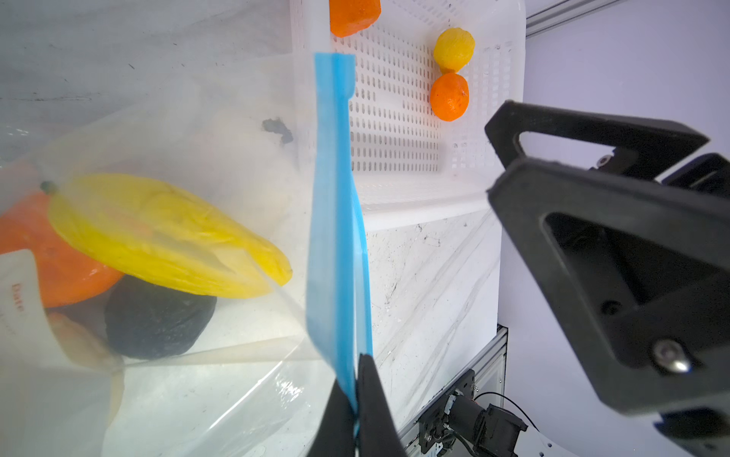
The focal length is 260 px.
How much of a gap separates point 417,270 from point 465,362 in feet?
0.984

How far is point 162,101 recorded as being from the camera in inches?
7.44

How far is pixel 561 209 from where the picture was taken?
73 millimetres

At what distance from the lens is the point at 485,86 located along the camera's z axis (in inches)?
15.43

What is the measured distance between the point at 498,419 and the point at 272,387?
16.45 inches

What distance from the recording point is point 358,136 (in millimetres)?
309

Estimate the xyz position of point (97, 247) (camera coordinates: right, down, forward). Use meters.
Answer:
(-0.134, 0.011, 0.132)

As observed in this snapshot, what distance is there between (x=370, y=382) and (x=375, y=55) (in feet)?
1.096

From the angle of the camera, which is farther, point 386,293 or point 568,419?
point 568,419

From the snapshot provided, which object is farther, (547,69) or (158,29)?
(547,69)

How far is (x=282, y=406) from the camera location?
28.0 centimetres

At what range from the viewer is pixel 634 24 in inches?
19.18

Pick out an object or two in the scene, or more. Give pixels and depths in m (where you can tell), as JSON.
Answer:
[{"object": "zip-top bag", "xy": [177, 130], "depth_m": 0.196}, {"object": "orange ball", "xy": [38, 258]}]

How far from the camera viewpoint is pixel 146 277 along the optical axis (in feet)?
0.460

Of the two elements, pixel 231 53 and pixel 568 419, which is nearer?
pixel 231 53

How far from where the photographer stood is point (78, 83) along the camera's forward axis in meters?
0.162

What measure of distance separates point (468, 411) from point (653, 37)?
73.4 cm

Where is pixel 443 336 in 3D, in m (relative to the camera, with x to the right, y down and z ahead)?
(0.165, 0.202, 0.498)
